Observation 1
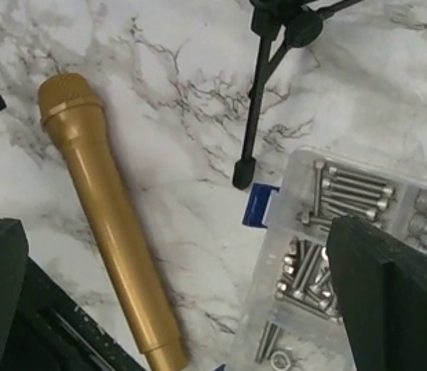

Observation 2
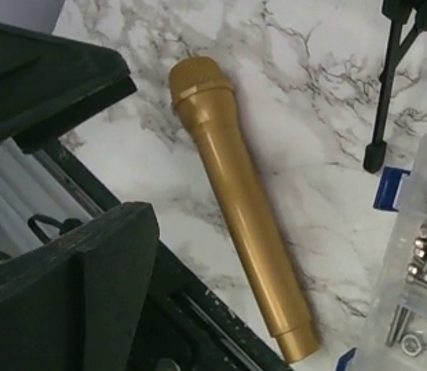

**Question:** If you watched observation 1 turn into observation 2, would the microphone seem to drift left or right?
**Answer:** Right.

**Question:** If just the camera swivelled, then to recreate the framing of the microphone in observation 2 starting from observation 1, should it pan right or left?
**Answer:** Left.

